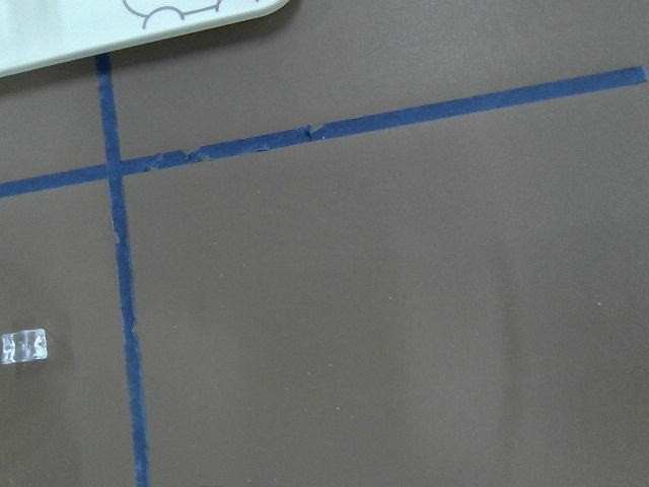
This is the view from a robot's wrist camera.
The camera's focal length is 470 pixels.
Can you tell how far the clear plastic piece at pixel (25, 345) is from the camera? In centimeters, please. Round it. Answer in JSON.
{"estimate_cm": 31}
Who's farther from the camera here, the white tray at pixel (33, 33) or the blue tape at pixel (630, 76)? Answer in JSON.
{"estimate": "white tray"}
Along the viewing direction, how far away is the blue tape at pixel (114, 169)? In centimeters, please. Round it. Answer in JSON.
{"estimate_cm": 31}
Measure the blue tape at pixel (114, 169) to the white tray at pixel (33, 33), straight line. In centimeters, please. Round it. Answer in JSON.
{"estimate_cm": 11}
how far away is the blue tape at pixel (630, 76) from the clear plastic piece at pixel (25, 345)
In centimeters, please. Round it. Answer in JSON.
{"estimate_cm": 41}
